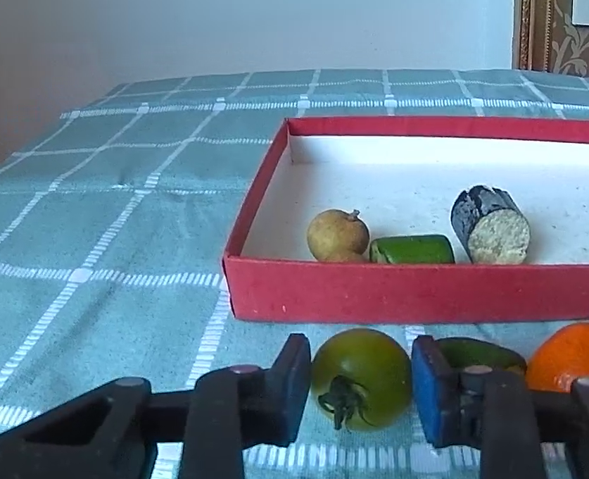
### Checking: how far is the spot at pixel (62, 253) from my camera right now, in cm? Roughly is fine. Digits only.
30

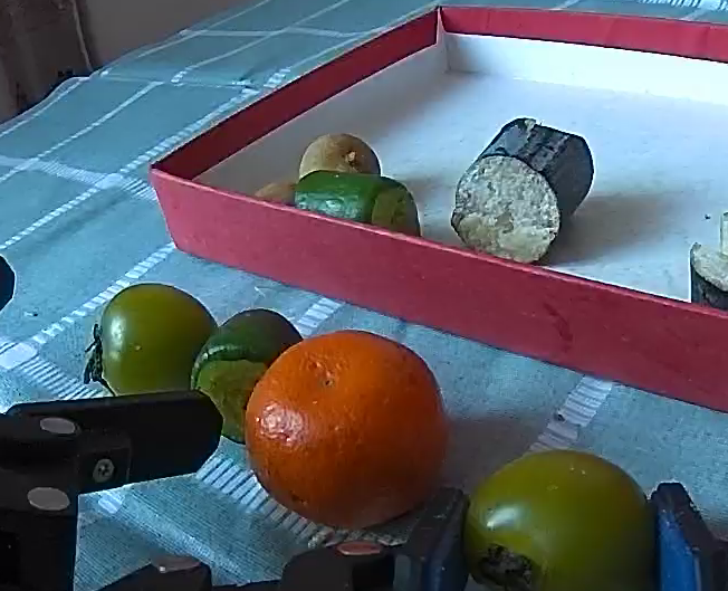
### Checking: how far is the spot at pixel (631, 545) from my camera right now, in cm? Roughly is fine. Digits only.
14

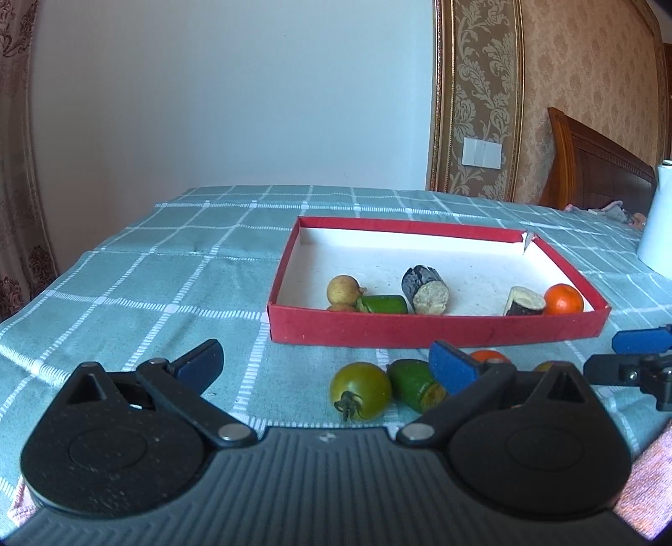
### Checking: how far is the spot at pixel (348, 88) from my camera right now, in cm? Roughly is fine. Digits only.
79

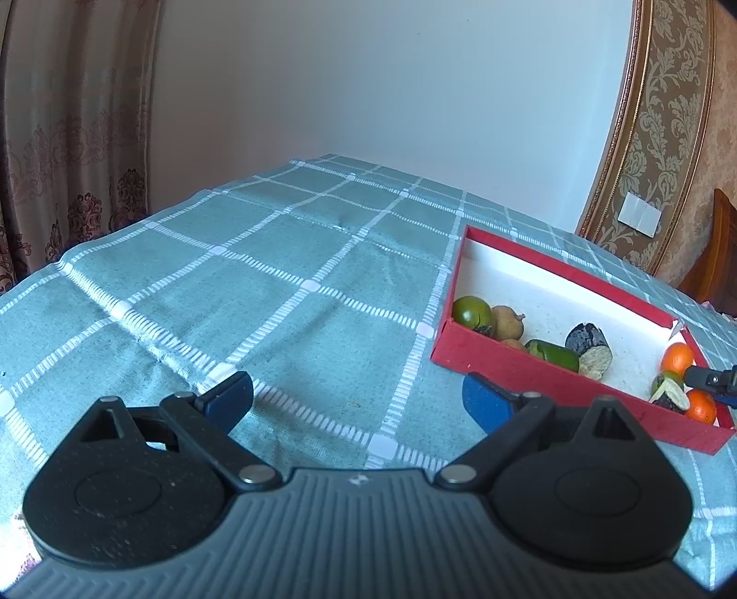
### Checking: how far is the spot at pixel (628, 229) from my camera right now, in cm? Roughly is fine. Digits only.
76

